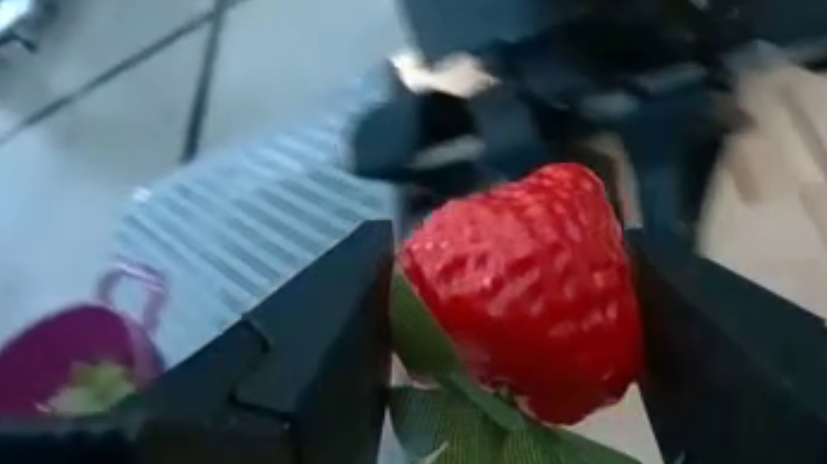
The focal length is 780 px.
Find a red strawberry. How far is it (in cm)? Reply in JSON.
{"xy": [515, 257], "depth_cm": 8.5}
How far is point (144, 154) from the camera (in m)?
2.627
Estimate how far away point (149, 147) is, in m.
2.631
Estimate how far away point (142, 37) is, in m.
3.218
